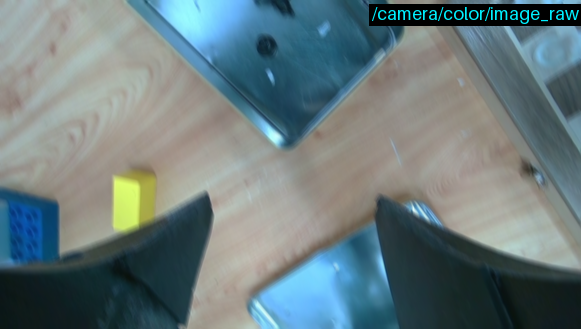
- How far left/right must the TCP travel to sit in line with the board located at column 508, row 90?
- right 0.146 metres
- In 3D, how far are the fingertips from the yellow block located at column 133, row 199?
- around 0.174 metres
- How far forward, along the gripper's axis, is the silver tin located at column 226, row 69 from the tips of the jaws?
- around 0.132 metres
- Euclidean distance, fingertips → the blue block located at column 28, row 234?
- around 0.290 metres
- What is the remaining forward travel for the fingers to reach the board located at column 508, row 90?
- around 0.086 metres
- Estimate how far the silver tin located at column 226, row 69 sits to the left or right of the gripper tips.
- left 0.055 metres
